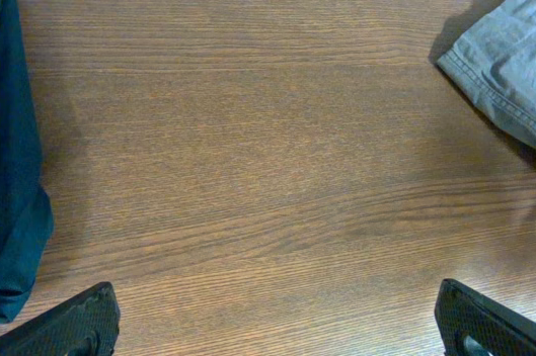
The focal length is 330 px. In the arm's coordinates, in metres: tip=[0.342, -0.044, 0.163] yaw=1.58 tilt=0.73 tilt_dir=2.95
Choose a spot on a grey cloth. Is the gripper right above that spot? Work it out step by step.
Grey cloth: at (523, 62)
Spot straight below the gripper: (238, 280)
Error right in the image ≈ 0.291 m
Error up in the image ≈ 0.223 m
Image right, in the arm's axes = (cos(yaw), sin(yaw)) = (cos(1.58), sin(1.58)) = (-0.009, 1.000)
Image up, in the arm's axes = (-sin(yaw), cos(yaw)) = (-1.000, -0.009)
Move = error right × image right + error up × image up = 0.291 × (-0.009, 1.000) + 0.223 × (-1.000, -0.009) = (-0.226, 0.289) m
Target = tip + move = (0.342, -0.044) + (-0.226, 0.289) = (0.116, 0.245) m
Length of the move = √((-0.226)² + 0.289²) = 0.367 m
Lined up (within 0.02 m)? 0.367 ≥ 0.02, so no
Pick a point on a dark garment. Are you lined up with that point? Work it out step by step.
Dark garment: at (2, 210)
Spot straight below the gripper: (238, 280)
Error right in the image ≈ -0.155 m
Error up in the image ≈ 0.042 m
Image right, in the arm's axes = (cos(yaw), sin(yaw)) = (cos(1.58), sin(1.58)) = (-0.009, 1.000)
Image up, in the arm's axes = (-sin(yaw), cos(yaw)) = (-1.000, -0.009)
Move = error right × image right + error up × image up = -0.155 × (-0.009, 1.000) + 0.042 × (-1.000, -0.009) = (-0.041, -0.155) m
Target = tip + move = (0.342, -0.044) + (-0.041, -0.155) = (0.301, -0.199) m
Length of the move = √((-0.041)² + (-0.155)²) = 0.160 m
Lined up (within 0.02 m)? 0.160 ≥ 0.02, so no
